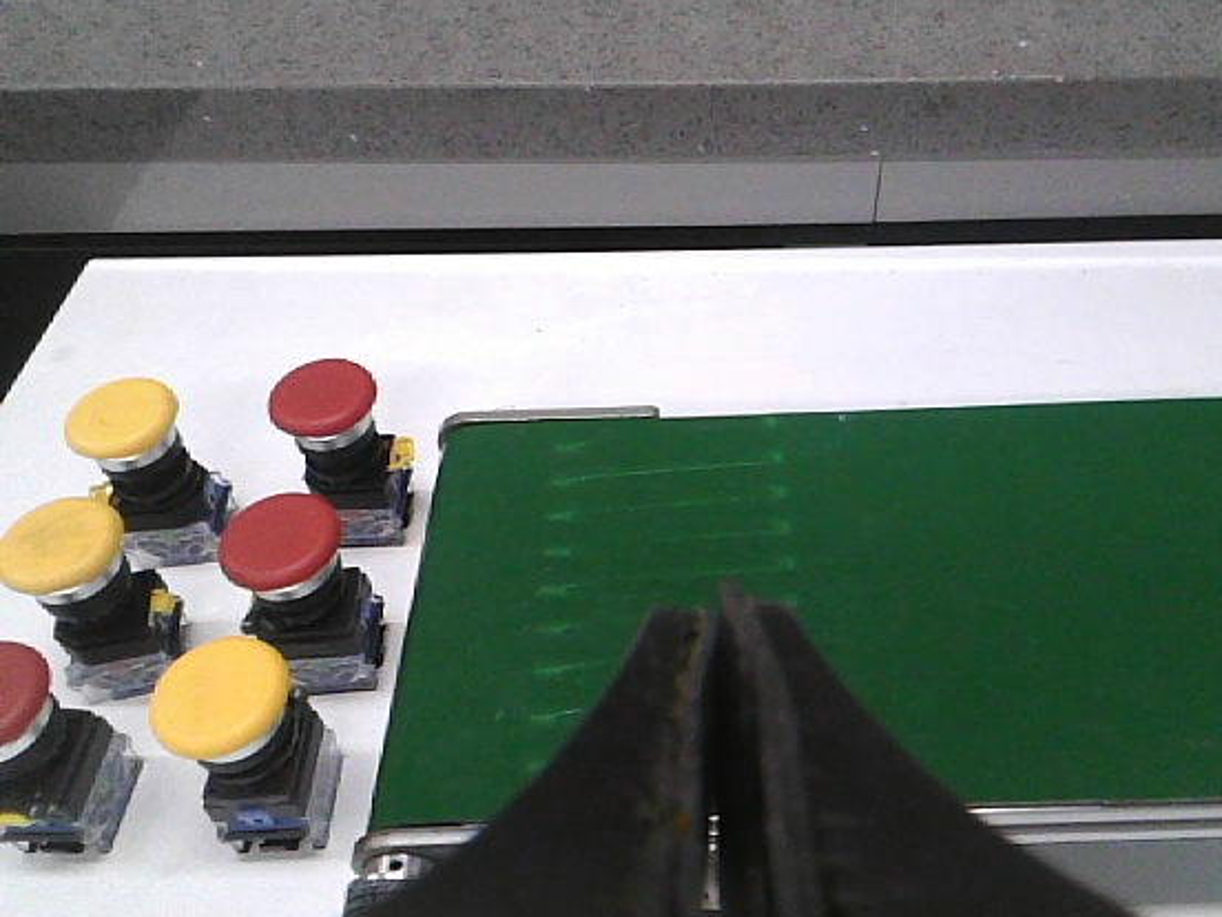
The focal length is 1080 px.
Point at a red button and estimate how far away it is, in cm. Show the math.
Pixel: (280, 545)
Edge pixels: (221, 547), (340, 539)
Apparent size = sqrt((340 - 221)**2 + (547 - 539)**2) = 119 px
Physical size ~ 3.7 cm
Depth = focal length * physical size / apparent size = 1080 * 3.7 / 119 = 33.6 cm
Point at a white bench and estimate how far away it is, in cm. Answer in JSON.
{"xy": [731, 322], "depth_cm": 53.1}
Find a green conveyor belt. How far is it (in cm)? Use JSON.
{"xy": [930, 588], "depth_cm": 33.8}
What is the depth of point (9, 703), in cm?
31.1
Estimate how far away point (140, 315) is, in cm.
53.9
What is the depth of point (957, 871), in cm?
6.7
